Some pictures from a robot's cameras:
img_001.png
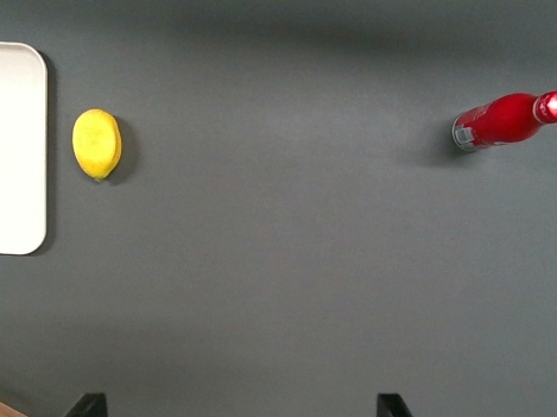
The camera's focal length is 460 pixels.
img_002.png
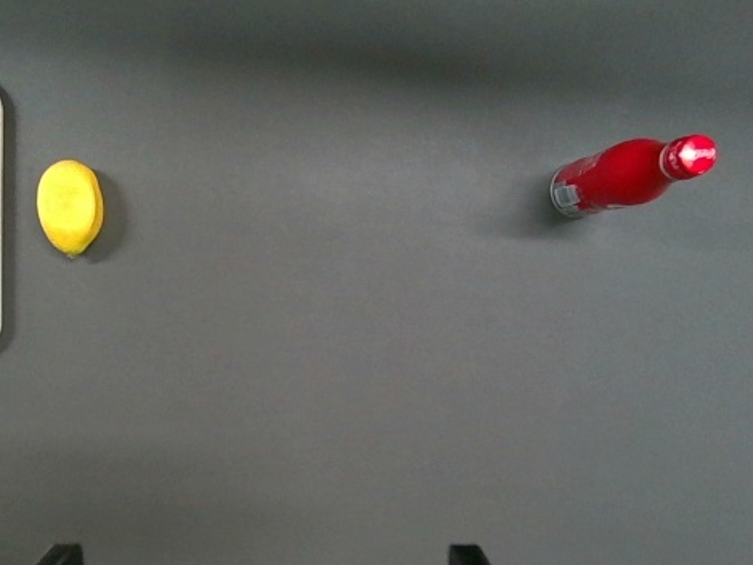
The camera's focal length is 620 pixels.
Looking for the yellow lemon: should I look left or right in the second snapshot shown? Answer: Left
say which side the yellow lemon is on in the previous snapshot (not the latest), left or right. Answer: Left
